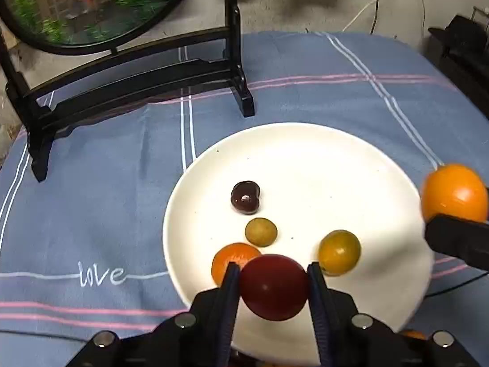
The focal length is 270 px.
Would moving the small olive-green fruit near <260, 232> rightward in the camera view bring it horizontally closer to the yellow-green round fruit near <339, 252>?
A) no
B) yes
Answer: B
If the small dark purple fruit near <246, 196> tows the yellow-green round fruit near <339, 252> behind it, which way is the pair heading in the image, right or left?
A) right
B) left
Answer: B
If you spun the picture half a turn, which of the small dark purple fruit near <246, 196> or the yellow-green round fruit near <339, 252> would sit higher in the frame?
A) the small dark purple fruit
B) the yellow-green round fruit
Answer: B
